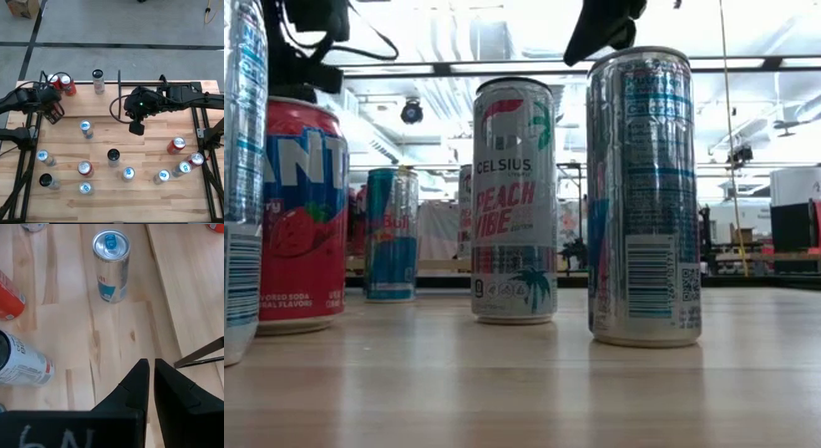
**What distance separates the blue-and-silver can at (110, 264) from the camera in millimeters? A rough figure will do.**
279mm or so.

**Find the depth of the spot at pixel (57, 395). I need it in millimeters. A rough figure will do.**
About 351mm from the camera.

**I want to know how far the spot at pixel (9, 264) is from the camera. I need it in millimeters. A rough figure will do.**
I'd say 423mm.

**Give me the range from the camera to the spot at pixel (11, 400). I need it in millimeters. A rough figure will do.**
350mm.

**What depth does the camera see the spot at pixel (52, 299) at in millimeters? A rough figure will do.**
About 400mm.

